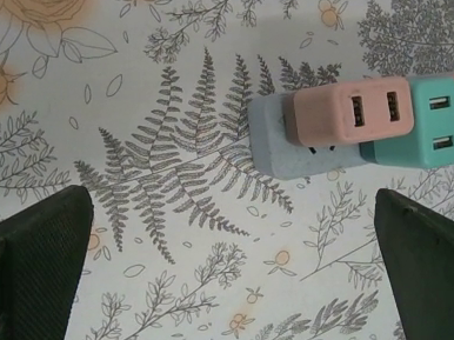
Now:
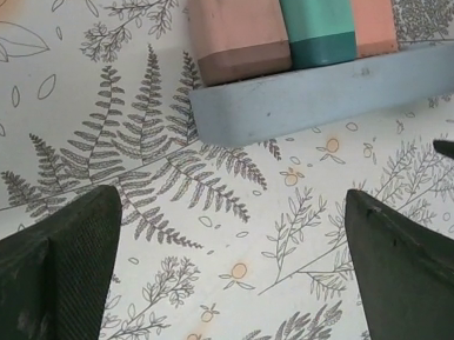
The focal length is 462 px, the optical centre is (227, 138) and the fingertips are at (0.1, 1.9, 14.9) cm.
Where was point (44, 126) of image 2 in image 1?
[111, 121]
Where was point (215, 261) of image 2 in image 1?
[261, 248]
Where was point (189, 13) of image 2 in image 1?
[242, 18]
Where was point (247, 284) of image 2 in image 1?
[289, 270]
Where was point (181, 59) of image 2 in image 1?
[234, 61]
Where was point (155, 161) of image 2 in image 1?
[209, 154]
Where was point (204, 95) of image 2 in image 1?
[255, 100]
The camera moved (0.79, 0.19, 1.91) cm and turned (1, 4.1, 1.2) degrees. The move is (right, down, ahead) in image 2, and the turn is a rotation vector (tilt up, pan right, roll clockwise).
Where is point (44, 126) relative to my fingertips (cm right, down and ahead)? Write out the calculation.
Match in image 1: (111, 121)
Lens distortion: small
Without the rotation = (111, 121) rotated by (-1, -4.1, -1.2) degrees = (75, 132)
Shift in x = 75 - 44 = 31 px
Pixels from centre = 75 - 227 = -152 px
Depth = (focal length * move right - pixels from centre * move ahead) / shift = (462 * 0.79 - (-152) * 1.91) / 31 = (364.98 - (-290.32)) / 31 = 655.3 / 31 = 21.1 cm
Right of the camera = (x - centre x) * depth / focal length = (44 - 227) * 21.1 / 462 = -8.4 cm
Down from the camera = (y - centre y) * depth / focal length = (126 - 138) * 21.1 / 462 = -0.5 cm
From the fingertips = (right, down, depth) - fingertips = (-8.4, -0.5, 21.1) - (0.1, 1.9, 14.9) = (-8.5, -2.4, 6.2) cm
If I closed now, would that point be between the fingertips? no
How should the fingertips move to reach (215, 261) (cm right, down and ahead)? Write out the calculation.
Match in image 1: (261, 248)
Lens distortion: small
Without the rotation = (261, 248) rotated by (-1, -4.1, -1.2) degrees = (230, 256)
Shift in x = 230 - 215 = 15 px
Pixels from centre = 230 - 227 = 3 px
Depth = (focal length * move right - pixels from centre * move ahead) / shift = (462 * 0.79 - 3 * 1.91) / 15 = (364.98 - 5.73) / 15 = 359.25 / 15 = 23.9 cm
Right of the camera = (x - centre x) * depth / focal length = (215 - 227) * 23.9 / 462 = -0.6 cm
Down from the camera = (y - centre y) * depth / focal length = (261 - 138) * 23.9 / 462 = 6.4 cm
From the fingertips = (right, down, depth) - fingertips = (-0.6, 6.4, 23.9) - (0.1, 1.9, 14.9) = (-0.7, 4.5, 9.0) cm
If I closed now, would that point be between the fingertips? no
